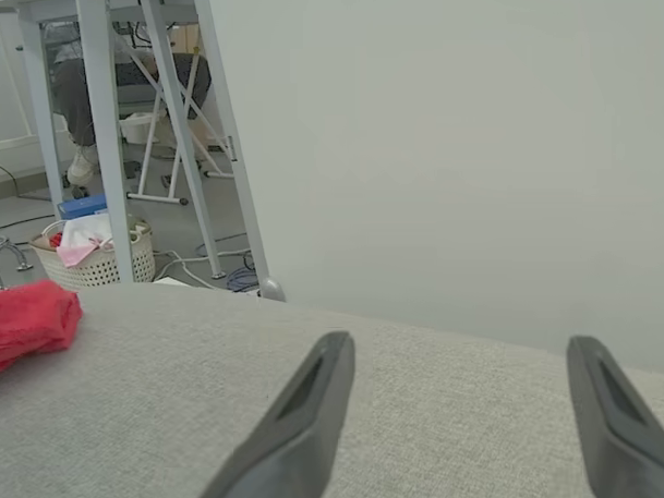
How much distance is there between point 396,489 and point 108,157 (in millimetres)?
1153

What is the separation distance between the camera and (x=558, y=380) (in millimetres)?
311

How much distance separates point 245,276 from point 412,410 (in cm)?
131.3

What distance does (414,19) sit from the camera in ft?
1.84

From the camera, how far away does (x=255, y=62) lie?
28.30 inches

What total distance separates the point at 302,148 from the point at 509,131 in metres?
0.28

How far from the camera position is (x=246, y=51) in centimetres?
72.1

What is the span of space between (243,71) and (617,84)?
0.47 metres

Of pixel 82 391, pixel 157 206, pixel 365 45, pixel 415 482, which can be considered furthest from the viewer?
pixel 157 206

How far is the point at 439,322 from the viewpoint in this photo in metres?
0.68

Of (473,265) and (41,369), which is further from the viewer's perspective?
(473,265)

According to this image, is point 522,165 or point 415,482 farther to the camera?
point 522,165

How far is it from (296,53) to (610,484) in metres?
0.66

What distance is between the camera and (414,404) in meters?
0.30

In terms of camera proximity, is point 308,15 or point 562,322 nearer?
point 562,322

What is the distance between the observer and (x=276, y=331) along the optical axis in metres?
0.42

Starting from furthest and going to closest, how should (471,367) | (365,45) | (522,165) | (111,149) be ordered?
(111,149)
(365,45)
(522,165)
(471,367)

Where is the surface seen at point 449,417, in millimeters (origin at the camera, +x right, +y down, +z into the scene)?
(64, 93, 281)

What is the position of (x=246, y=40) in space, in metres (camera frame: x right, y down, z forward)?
(-0.100, -0.255, 0.715)

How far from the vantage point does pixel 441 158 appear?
0.60 meters

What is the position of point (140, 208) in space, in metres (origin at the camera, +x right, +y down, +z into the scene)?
(-0.808, -0.165, 2.531)

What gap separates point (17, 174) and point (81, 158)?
66.1cm

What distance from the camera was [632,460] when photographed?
0.226 ft
